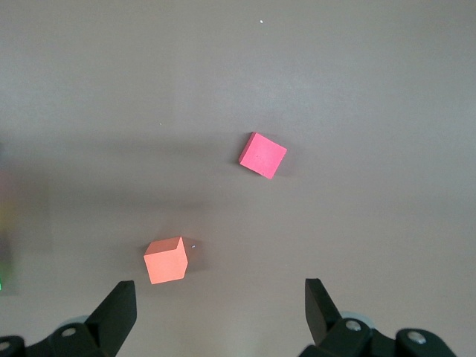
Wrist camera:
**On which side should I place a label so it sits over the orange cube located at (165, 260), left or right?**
left

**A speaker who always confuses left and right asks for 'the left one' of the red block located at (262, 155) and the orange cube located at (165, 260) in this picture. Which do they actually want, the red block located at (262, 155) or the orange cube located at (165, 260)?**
the red block

